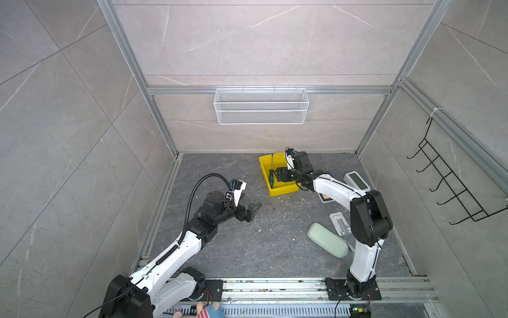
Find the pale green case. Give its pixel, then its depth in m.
(339, 247), 0.831 m
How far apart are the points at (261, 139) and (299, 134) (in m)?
0.235
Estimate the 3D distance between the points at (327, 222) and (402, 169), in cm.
44.6
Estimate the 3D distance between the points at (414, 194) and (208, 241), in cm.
88.9
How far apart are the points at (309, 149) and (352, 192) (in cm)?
73.3
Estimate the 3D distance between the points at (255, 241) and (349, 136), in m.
0.834
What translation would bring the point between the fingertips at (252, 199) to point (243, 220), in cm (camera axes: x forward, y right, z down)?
-7.9, -3.1, 6.4
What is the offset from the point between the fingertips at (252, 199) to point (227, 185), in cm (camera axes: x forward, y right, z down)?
-13.5, -8.1, -6.8
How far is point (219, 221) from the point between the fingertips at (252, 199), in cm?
17.8
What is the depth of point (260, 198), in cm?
101.9
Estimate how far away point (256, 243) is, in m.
0.872
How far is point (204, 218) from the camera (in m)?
0.618
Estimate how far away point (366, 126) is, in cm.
112.9
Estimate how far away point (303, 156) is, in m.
0.746
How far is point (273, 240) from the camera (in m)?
0.879
